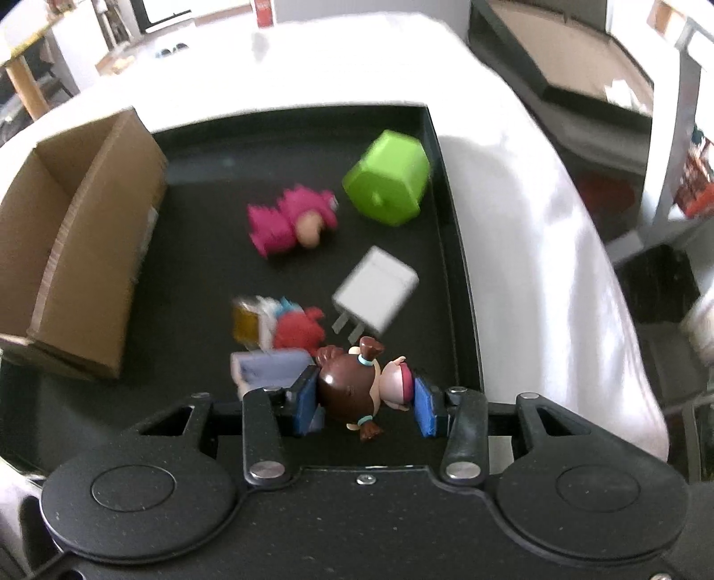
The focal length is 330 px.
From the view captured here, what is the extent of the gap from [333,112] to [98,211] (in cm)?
20.9

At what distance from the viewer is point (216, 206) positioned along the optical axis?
0.247 meters

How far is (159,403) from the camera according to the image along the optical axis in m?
0.180

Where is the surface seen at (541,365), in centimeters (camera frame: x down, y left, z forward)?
(4.6, -11.1, 18.5)

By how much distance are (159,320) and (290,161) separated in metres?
0.168

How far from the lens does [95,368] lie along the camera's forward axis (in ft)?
0.515

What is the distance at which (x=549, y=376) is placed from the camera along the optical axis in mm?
181

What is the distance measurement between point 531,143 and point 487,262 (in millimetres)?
165

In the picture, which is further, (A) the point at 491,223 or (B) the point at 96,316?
(A) the point at 491,223

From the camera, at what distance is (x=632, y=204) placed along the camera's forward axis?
0.419 m

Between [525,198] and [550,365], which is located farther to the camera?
[525,198]

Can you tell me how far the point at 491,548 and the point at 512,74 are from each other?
0.574 meters

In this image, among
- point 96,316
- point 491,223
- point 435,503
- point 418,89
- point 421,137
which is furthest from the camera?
point 418,89

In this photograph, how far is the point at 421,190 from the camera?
0.719 ft

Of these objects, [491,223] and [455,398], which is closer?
[455,398]

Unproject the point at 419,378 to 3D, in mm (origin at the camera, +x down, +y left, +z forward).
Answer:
(31, -19, 114)

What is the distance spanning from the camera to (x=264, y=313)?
183 millimetres

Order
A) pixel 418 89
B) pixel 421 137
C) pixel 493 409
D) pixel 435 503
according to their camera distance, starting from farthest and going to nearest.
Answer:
pixel 418 89 > pixel 421 137 > pixel 493 409 > pixel 435 503

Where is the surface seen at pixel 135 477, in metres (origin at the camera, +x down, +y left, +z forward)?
(0.035, 0.044, 0.044)

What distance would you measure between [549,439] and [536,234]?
0.667 feet

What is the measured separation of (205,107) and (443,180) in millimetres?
323

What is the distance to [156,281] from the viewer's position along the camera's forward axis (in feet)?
0.716

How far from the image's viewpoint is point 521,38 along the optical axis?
0.379 meters
